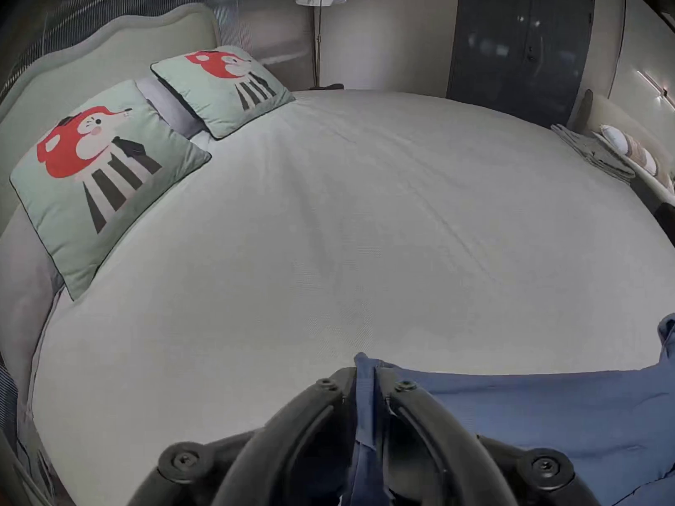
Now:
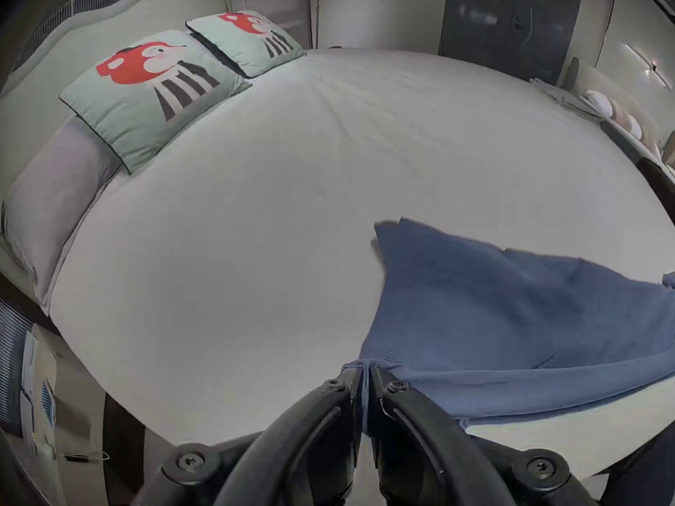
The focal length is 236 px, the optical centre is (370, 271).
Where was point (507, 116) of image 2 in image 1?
[544, 228]
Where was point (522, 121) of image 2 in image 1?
[563, 231]
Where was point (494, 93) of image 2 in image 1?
[521, 168]
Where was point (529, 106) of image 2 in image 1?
[563, 185]
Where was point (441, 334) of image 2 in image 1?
out of view
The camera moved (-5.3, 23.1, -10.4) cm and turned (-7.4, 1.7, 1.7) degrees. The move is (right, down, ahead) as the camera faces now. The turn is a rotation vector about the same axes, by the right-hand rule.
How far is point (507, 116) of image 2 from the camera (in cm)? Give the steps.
Match in image 1: (544, 228)
Lens distortion: too large to triangulate
Depth ≈ 38.8 cm
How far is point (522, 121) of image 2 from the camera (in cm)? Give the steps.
Match in image 1: (563, 231)
Lens distortion: too large to triangulate
Depth ≈ 38.9 cm
